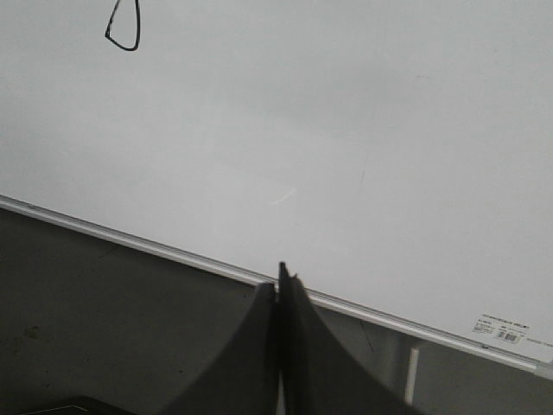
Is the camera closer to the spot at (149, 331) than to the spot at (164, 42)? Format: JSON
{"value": false}

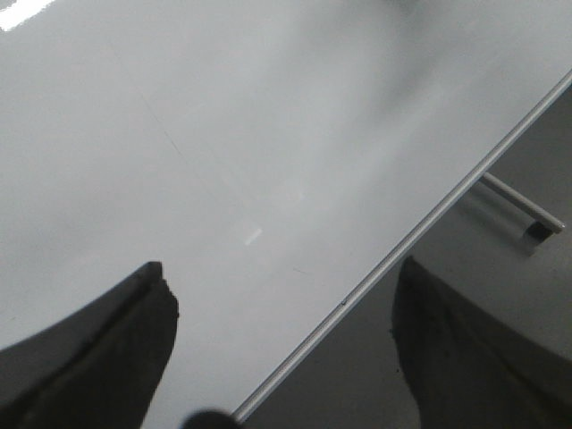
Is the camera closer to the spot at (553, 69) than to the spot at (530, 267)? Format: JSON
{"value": true}

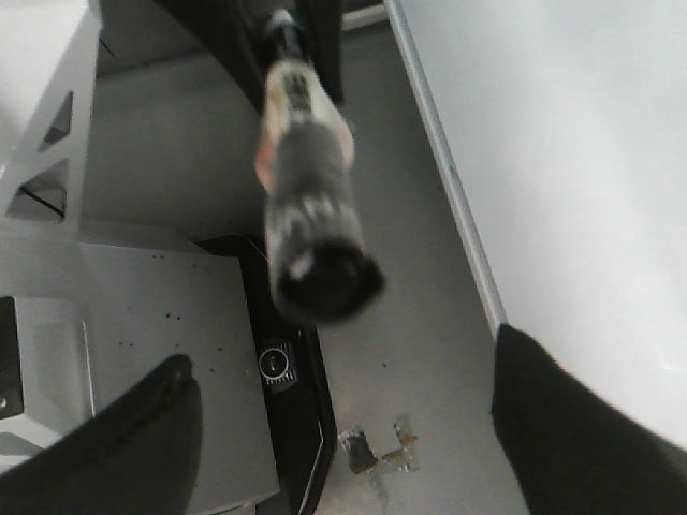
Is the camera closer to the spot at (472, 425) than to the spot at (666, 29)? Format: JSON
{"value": false}

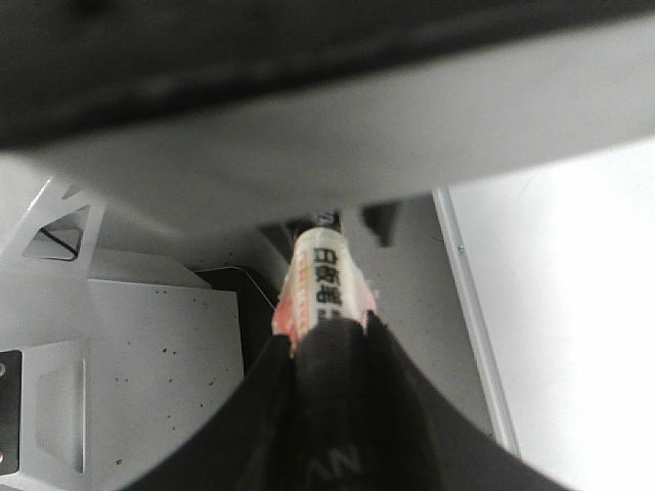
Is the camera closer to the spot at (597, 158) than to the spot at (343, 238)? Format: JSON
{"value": false}

